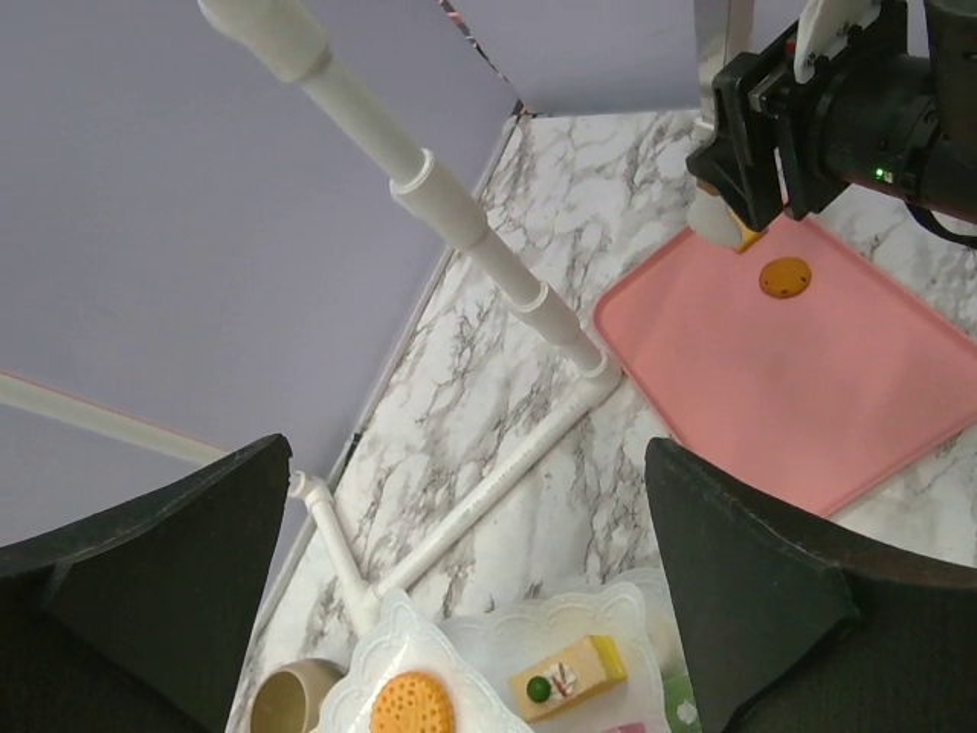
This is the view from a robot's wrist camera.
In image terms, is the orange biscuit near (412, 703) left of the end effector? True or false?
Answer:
True
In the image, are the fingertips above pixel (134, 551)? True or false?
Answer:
True
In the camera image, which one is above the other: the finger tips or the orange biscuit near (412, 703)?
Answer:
The finger tips
